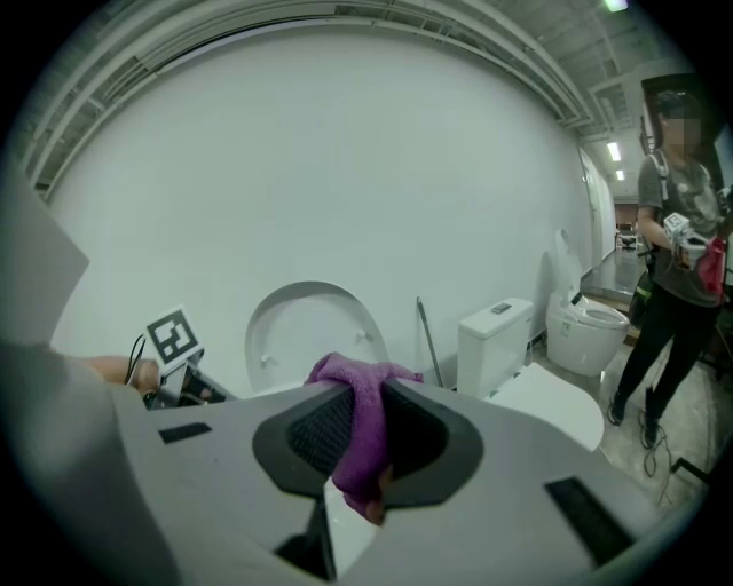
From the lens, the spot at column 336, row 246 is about 0.681 meters away.
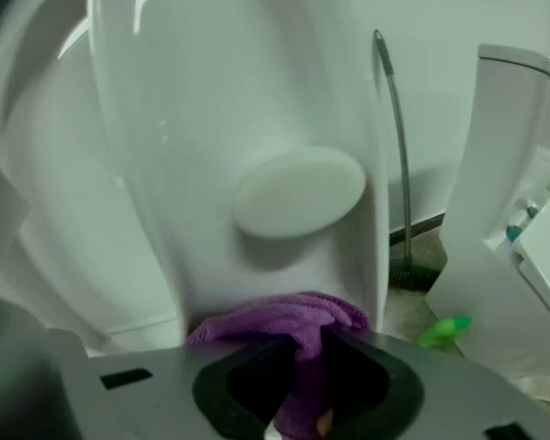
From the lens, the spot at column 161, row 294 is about 0.144 meters away.
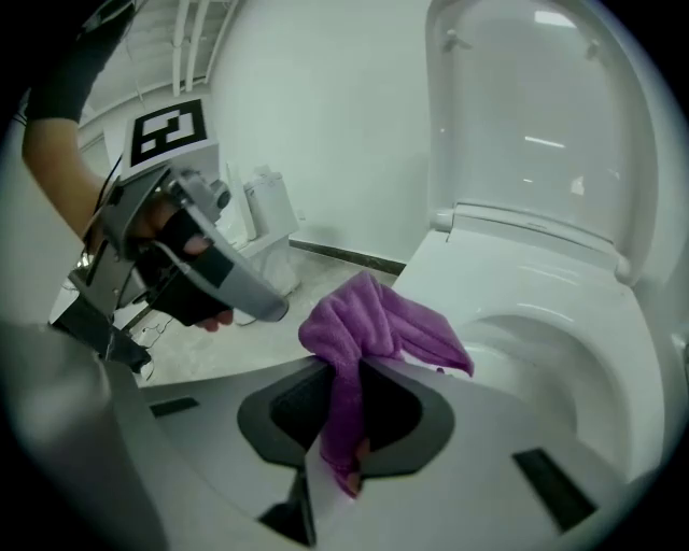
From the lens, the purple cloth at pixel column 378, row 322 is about 0.112 meters away.
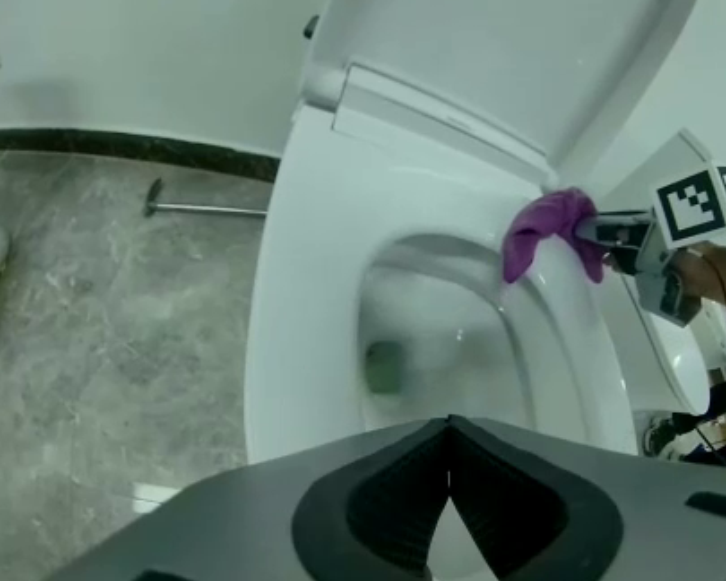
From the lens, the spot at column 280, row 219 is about 0.195 meters away.
